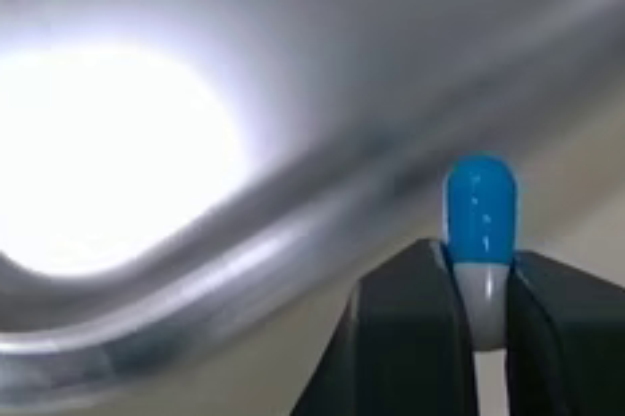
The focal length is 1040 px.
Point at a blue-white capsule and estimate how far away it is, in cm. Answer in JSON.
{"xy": [481, 181], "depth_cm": 10.4}
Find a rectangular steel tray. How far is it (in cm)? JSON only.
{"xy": [33, 194], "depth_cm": 19.5}
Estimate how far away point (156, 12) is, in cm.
21.3
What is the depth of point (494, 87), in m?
0.211
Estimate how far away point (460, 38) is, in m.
0.215
